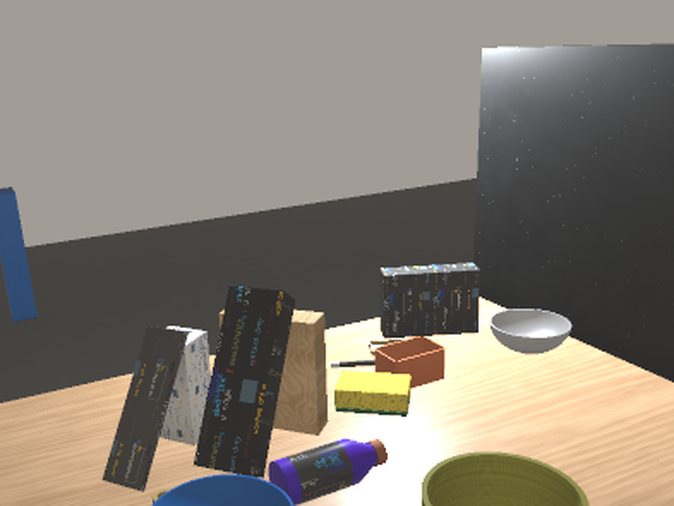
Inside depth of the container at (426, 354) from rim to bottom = 47 mm
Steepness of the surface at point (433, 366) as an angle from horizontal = 90 degrees
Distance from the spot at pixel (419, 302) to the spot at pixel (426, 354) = 180 mm
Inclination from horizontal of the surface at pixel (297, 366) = 90 degrees
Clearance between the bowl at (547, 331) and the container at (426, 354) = 118 mm
